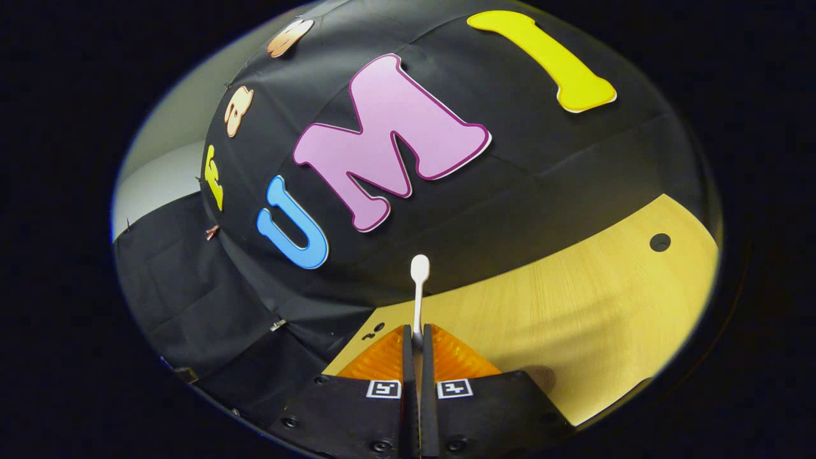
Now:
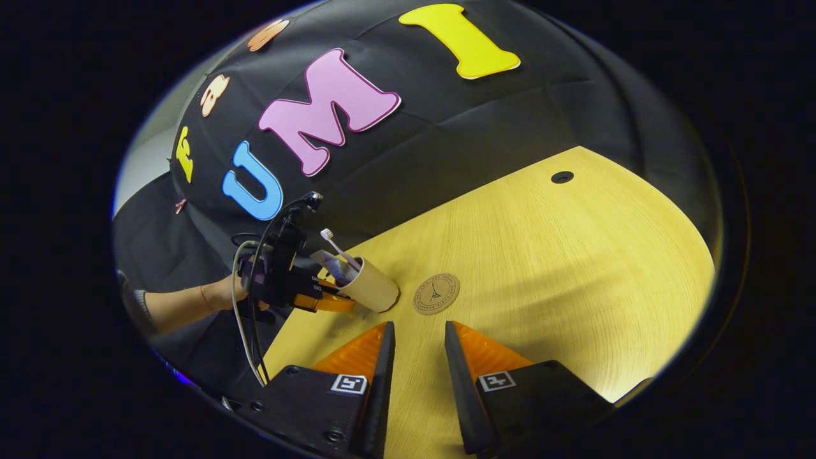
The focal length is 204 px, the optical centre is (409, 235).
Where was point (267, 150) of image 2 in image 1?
[306, 191]
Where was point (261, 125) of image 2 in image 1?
[297, 157]
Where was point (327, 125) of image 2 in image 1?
[386, 166]
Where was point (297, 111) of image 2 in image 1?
[343, 142]
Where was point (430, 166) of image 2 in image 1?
[520, 227]
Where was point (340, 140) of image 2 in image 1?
[406, 190]
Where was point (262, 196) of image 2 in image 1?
[304, 244]
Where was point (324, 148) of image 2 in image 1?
[383, 198]
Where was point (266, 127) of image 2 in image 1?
[304, 162]
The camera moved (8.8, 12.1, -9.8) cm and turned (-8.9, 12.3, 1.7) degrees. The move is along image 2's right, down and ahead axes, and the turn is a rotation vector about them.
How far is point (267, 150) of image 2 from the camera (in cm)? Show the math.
Match in image 1: (306, 191)
Lens distortion: too large to triangulate
Depth by eye ≈ 47.5 cm
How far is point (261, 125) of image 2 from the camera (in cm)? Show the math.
Match in image 1: (297, 157)
Lens distortion: too large to triangulate
Depth by eye ≈ 41.1 cm
